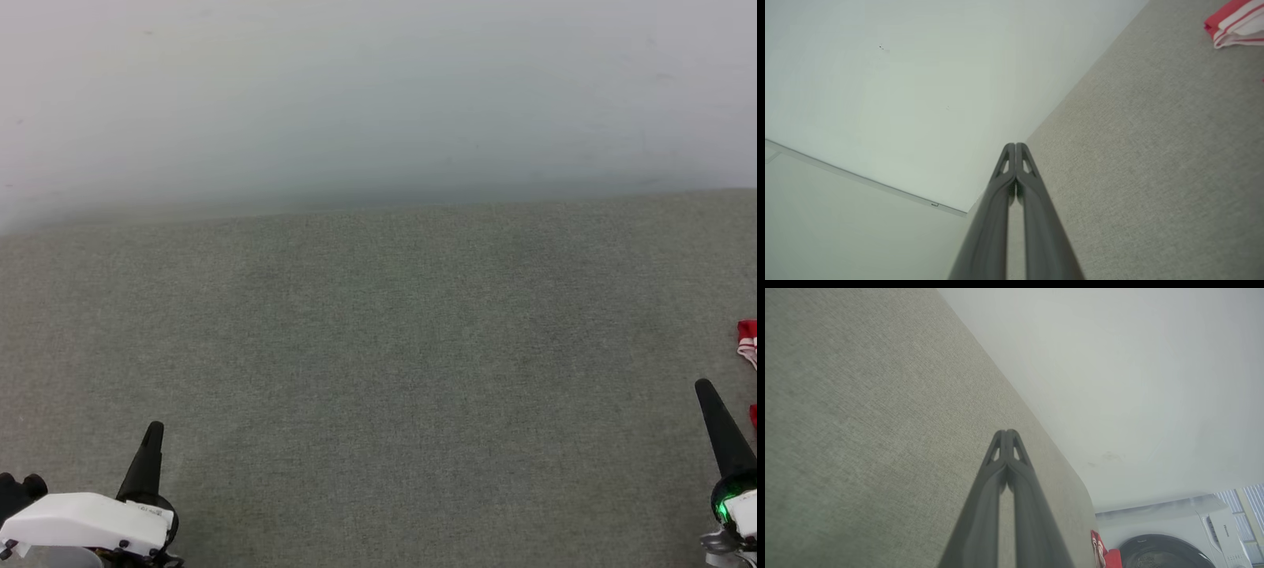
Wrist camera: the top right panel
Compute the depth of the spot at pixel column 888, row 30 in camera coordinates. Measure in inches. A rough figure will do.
About 22 in.
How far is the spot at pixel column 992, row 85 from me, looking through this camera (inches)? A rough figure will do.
Estimated at 25 in.
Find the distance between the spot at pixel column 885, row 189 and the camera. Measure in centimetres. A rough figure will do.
Roughly 104 cm.
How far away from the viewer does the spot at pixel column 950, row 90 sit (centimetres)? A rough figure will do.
The spot at pixel column 950, row 90 sits about 66 cm away.
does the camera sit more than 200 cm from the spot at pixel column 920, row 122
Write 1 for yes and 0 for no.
0
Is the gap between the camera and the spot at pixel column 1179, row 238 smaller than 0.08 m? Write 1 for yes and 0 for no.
0
